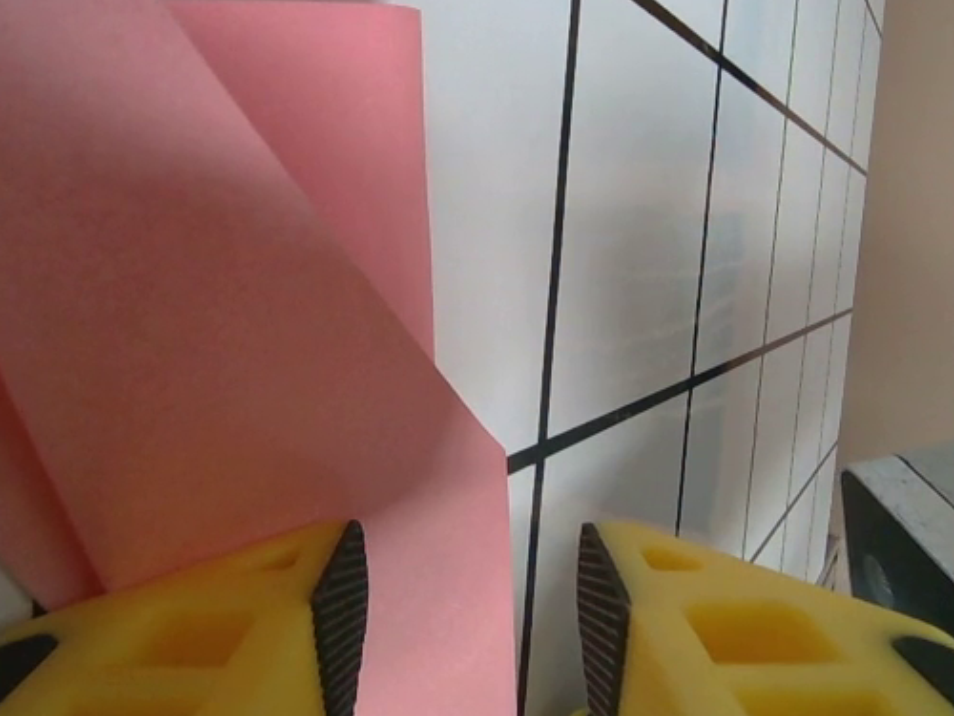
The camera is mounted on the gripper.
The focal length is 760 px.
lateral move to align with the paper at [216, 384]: Left 2.6 centimeters
